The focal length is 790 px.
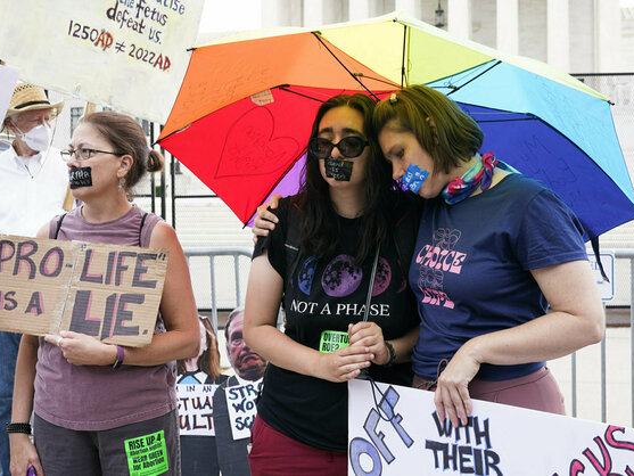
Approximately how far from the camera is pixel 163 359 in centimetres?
279

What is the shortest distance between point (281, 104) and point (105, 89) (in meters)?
0.75

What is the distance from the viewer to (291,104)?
10.3 feet

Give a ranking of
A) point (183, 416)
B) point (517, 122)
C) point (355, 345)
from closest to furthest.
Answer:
point (355, 345)
point (517, 122)
point (183, 416)

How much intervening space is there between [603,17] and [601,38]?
1.20 metres

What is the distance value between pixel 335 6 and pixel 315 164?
159 ft

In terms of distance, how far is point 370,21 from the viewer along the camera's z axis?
8.99ft

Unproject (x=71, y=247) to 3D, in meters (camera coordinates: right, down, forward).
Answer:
(-0.86, 0.03, 2.77)

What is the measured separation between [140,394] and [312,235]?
2.78ft

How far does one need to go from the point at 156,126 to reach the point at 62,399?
12.1m

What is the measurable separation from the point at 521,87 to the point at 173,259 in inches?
52.9

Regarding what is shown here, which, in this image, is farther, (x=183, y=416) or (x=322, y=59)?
(x=183, y=416)

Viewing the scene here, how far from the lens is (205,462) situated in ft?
15.1

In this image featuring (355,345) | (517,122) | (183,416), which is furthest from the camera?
(183,416)

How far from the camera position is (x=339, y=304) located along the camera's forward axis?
2554mm

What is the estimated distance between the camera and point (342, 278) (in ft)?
8.46

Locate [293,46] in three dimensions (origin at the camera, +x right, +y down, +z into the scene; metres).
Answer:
(-0.09, -0.72, 2.96)

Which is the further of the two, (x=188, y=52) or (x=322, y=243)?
(x=188, y=52)

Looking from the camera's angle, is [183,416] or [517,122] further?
[183,416]

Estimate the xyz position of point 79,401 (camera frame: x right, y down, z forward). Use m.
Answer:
(-0.81, 0.56, 2.70)

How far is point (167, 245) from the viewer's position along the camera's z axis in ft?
9.36

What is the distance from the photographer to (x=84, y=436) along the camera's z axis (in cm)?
273

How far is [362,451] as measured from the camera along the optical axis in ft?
8.36
